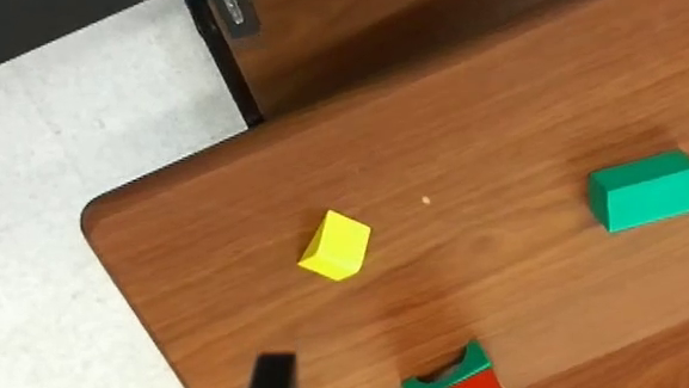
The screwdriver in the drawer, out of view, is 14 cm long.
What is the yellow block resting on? The yellow block is on a brown wood-grain table.
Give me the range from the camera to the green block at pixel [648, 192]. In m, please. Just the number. 0.52
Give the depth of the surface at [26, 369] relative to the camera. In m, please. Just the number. 1.46
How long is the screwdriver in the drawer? 14 cm
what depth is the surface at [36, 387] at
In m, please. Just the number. 1.48
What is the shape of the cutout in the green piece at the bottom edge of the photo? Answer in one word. Semicircle
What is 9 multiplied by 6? 54
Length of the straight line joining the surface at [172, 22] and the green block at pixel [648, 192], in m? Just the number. 0.86
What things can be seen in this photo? Yellow, green and red blocks, a wood-grain table, and a pale floor
